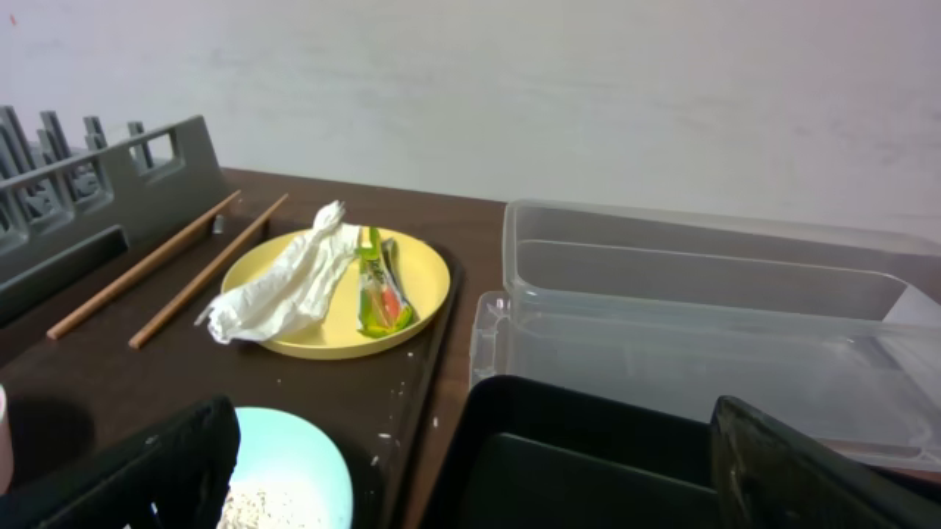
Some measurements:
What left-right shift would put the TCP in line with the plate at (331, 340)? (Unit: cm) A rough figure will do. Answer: 10 cm left
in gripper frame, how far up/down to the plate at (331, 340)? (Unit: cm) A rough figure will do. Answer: 13 cm down
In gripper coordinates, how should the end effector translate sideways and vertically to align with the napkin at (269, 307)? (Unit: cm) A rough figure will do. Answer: 15 cm left and 11 cm down
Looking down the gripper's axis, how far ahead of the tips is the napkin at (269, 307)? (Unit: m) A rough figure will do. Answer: About 0.24 m
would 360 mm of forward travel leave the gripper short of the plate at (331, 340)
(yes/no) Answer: No
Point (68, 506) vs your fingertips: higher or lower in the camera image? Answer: Lower
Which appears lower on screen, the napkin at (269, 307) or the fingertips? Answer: The fingertips
